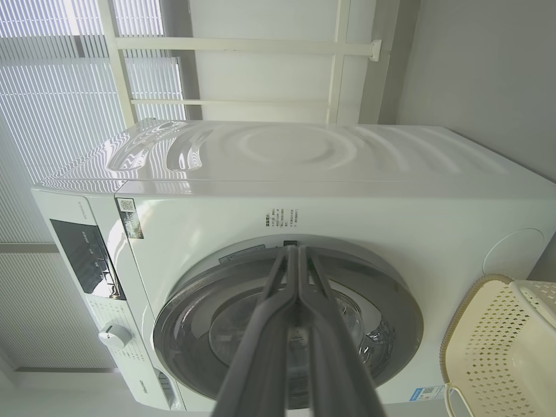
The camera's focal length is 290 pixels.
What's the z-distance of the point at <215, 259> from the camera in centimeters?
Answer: approx. 43.0 centimeters
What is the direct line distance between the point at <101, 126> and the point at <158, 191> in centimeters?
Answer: approx. 134.1 centimeters
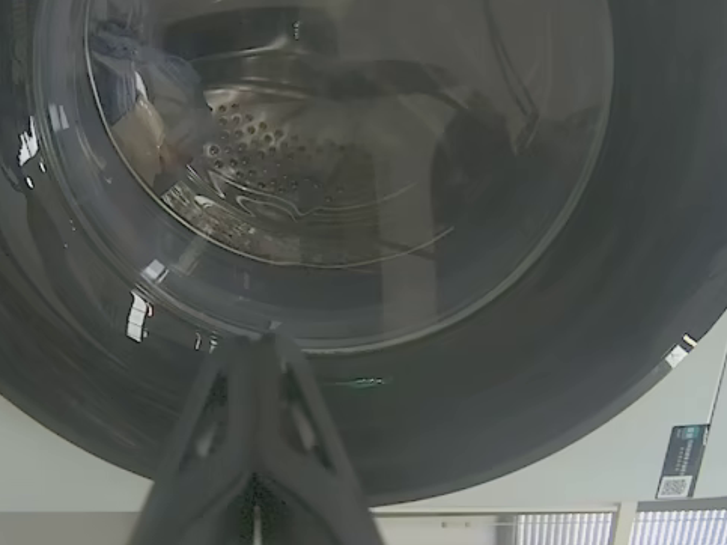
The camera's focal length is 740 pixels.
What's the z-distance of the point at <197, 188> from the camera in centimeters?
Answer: approx. 41.5 centimeters
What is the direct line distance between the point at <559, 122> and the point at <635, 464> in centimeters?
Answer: approx. 25.4 centimeters
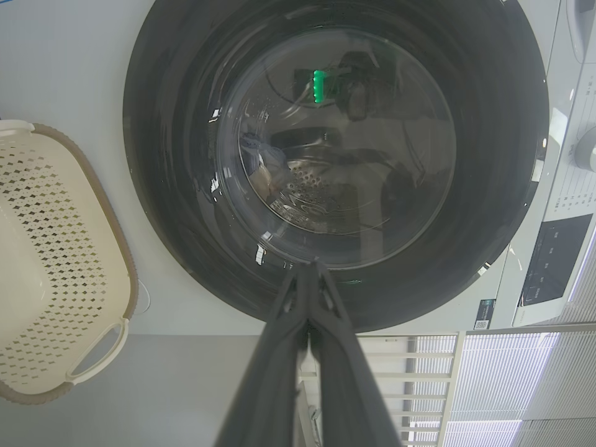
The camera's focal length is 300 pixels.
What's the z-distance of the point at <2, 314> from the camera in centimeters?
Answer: approx. 43.2 centimeters
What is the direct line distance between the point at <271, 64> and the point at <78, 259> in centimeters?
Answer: approx. 42.0 centimeters
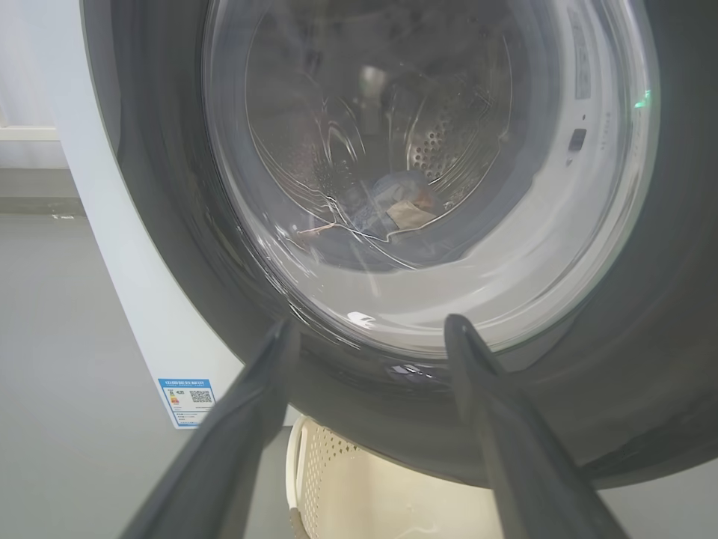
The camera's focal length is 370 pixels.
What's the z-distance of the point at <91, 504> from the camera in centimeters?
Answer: approx. 49.7 centimeters
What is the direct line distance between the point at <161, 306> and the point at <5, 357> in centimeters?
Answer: approx. 55.5 centimeters
